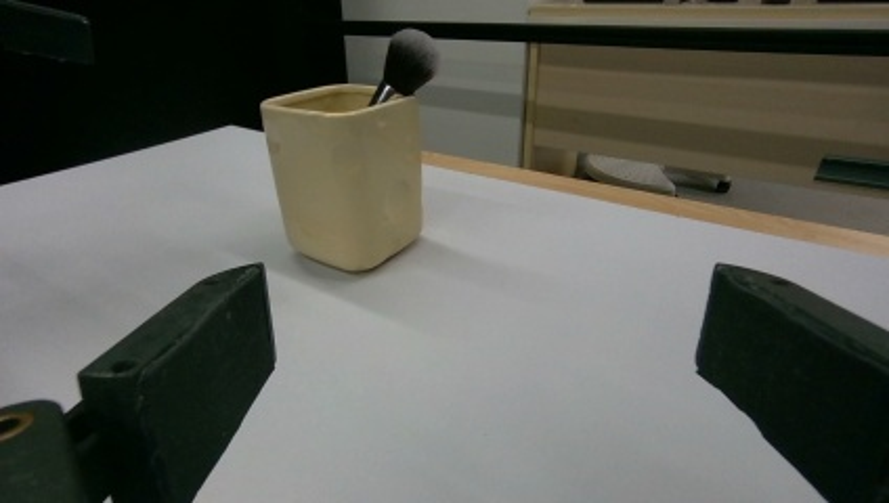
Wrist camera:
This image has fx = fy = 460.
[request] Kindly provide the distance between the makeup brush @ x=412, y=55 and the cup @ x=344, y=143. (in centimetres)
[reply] 7.4
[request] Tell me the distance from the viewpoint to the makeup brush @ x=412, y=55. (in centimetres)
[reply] 28.2
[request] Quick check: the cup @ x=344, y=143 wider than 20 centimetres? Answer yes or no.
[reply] No
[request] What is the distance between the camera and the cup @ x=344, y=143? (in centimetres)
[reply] 26.0
